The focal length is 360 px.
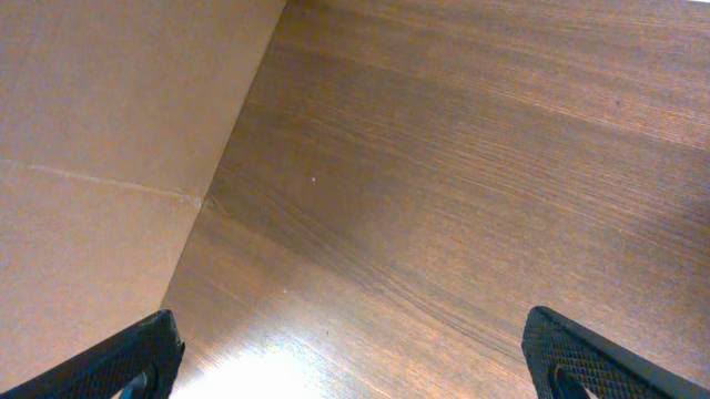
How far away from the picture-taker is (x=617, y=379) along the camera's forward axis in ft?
0.208

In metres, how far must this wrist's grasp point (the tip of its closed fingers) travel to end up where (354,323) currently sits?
0.377

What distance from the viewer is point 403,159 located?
18.11 inches

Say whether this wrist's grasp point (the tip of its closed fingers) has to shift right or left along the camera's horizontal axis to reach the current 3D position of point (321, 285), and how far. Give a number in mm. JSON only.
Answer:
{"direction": "left", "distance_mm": 45}

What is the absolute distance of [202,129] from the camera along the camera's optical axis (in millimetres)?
518

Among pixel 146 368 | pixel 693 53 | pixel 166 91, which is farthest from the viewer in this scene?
pixel 166 91

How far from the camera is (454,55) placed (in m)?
0.455

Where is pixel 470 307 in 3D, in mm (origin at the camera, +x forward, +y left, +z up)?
(405, -129, -121)

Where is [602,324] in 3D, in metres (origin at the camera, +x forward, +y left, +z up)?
(0.357, -0.247, -0.124)

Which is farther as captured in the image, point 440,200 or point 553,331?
point 440,200

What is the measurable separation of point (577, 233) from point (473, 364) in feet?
0.592

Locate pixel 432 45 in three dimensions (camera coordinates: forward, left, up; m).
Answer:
(0.468, -0.099, 0.202)

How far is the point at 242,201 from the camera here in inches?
21.35

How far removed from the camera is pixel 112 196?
1.437 ft

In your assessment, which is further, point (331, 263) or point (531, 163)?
point (331, 263)

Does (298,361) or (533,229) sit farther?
(298,361)

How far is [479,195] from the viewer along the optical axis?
41.9cm

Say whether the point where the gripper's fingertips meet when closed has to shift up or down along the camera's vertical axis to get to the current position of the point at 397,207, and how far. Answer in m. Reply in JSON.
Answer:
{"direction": "up", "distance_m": 0.025}

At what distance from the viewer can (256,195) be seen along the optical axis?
534mm

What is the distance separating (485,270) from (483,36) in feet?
0.943

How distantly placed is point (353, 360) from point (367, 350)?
0.024 metres

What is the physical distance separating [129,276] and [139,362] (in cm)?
51.6

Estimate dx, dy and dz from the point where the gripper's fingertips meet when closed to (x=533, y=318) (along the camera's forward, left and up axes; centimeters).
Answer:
(-0.2, -4.7, 0.3)

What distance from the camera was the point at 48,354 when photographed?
0.449 meters

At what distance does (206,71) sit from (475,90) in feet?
1.163

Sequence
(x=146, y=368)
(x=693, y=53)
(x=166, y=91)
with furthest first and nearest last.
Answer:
(x=166, y=91)
(x=693, y=53)
(x=146, y=368)

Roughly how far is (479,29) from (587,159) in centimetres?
20.5
